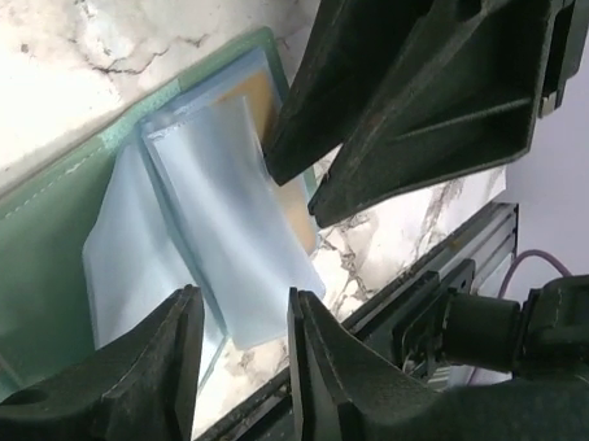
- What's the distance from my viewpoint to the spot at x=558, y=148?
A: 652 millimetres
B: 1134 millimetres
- A: 652 millimetres
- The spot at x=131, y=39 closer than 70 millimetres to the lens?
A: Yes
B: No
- B: No
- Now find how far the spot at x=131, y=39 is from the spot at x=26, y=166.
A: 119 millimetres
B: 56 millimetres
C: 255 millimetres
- B: 56 millimetres
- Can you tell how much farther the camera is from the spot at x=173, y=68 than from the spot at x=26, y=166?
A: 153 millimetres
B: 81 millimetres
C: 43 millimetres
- C: 43 millimetres
